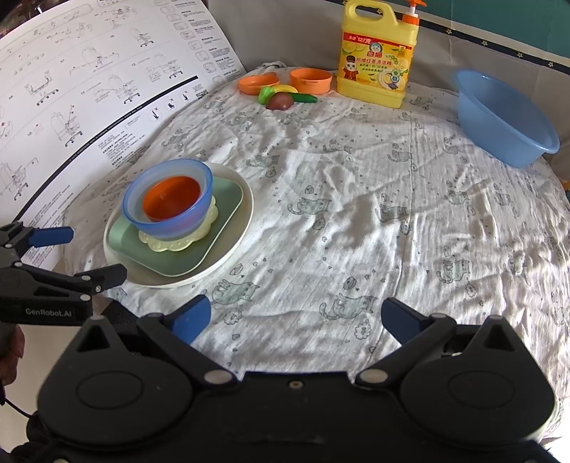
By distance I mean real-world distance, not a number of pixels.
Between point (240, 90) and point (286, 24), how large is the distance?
275mm

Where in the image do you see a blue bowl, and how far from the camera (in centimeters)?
(178, 227), 24.0 centimeters

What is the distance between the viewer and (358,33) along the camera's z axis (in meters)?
0.39

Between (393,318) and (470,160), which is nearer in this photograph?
(393,318)

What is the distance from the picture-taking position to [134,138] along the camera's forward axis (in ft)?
1.41

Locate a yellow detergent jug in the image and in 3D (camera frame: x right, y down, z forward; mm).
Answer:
[378,61], at (163, -343, 421)

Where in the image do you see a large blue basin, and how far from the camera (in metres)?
(506,118), 0.454 metres

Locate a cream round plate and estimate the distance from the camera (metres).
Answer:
[235,246], 0.250 metres

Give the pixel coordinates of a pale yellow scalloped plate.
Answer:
(171,244)

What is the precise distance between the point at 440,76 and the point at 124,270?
727 mm

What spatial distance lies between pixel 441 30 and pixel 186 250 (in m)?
0.71

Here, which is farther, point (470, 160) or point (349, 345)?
point (470, 160)

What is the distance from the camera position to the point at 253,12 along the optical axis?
557 mm

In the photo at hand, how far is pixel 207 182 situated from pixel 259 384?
0.24 meters

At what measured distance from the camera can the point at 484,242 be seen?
0.28 metres

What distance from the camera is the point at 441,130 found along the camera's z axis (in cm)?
43.3

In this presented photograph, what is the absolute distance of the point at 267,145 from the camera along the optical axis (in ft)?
1.27

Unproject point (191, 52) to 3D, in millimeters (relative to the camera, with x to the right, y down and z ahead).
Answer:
(-272, -482, 535)

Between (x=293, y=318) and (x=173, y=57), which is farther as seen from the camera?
(x=173, y=57)

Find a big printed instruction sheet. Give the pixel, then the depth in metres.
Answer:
(89, 96), 0.351 metres

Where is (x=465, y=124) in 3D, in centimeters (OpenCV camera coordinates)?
(35.2, -23.0, 43.0)

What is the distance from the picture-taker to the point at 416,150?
396mm

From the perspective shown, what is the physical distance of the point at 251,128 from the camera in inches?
16.69
